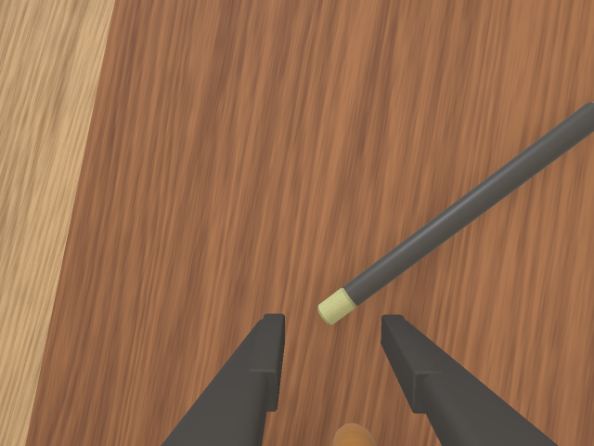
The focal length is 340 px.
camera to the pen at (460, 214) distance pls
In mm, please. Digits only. 109
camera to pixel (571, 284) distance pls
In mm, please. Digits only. 109
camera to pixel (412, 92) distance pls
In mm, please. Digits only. 123
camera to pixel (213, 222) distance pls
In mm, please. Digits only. 137
